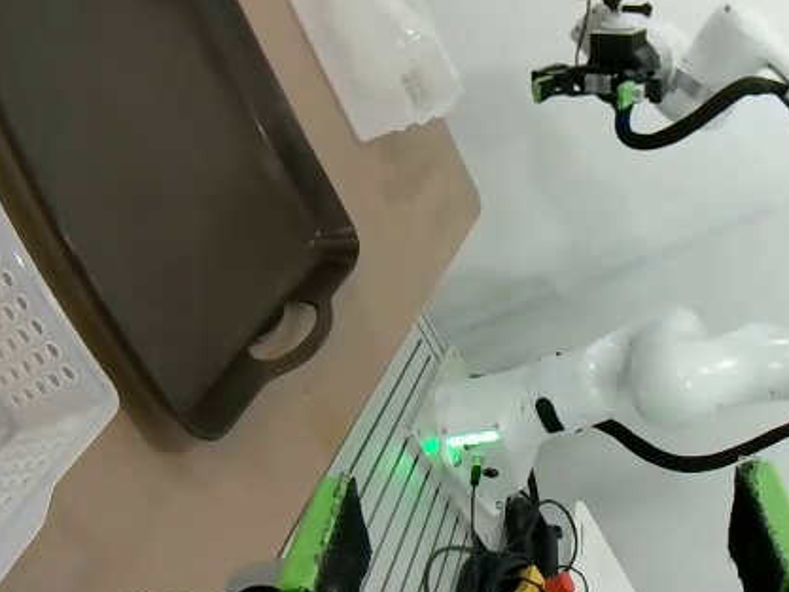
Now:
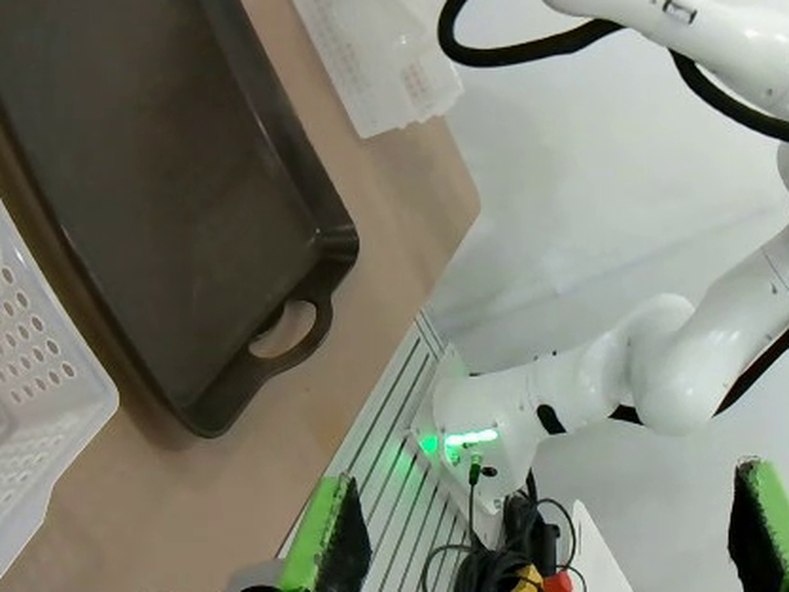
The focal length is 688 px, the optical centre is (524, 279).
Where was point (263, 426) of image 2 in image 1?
[264, 428]
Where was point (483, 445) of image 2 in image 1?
[484, 446]
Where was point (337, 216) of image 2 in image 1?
[337, 218]
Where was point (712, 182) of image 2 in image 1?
[713, 182]
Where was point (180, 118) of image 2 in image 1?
[180, 121]
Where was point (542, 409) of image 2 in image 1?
[540, 405]
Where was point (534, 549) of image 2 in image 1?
[536, 550]
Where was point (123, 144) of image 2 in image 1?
[123, 148]
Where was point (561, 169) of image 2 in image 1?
[561, 170]
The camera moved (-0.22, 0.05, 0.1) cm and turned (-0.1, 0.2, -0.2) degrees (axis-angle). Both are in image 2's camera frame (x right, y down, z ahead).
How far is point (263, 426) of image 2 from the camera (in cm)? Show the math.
Match in image 1: (264, 428)
Lens distortion: too large to triangulate
Depth ≈ 42.9 cm
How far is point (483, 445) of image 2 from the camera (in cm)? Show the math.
Match in image 1: (484, 446)
Lens distortion: small
With the camera's turn undone = (484, 446) rotated by (0.1, -0.2, 0.2) degrees = (481, 445)
Parallax in x = 481 - 483 = -2 px, too small to triangulate
Depth ≈ 94.3 cm
